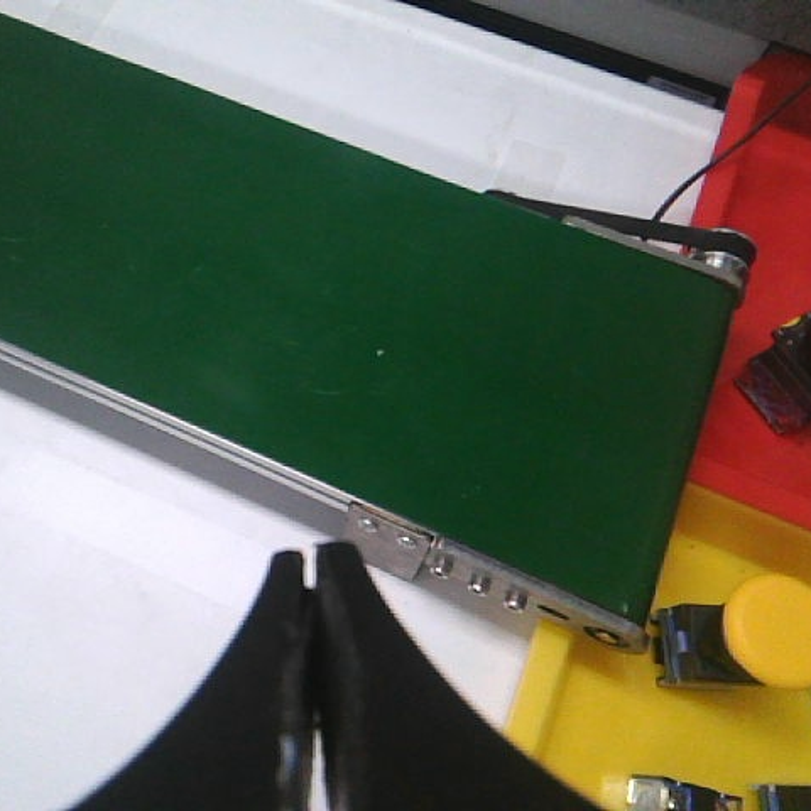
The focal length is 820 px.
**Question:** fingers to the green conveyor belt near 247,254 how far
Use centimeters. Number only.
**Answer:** 24.7

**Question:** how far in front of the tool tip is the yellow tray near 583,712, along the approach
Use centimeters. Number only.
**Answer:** 17.0

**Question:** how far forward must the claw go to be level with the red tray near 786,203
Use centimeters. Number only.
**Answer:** 34.5

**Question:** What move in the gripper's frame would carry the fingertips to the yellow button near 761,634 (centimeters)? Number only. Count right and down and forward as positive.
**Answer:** (14.8, 10.3, 13.0)

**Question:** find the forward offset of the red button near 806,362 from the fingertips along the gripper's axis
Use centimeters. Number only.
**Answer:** 23.1

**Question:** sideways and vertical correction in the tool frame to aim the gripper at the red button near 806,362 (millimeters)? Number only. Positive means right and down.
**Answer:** (208, 42)

